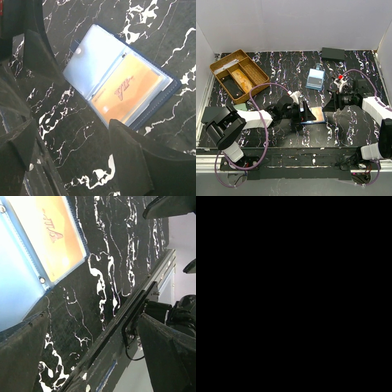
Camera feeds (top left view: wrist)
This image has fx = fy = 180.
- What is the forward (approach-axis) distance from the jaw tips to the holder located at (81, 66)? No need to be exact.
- 13 centimeters
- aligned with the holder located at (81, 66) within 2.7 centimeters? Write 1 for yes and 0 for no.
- 0
